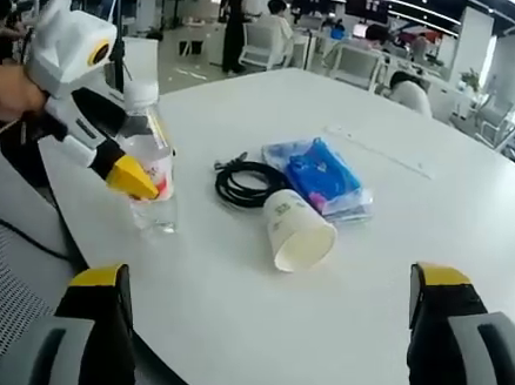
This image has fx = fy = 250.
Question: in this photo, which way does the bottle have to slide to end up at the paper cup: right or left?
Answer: Right

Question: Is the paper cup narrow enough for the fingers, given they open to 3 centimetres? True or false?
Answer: False

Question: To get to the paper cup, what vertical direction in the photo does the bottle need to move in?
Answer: Down

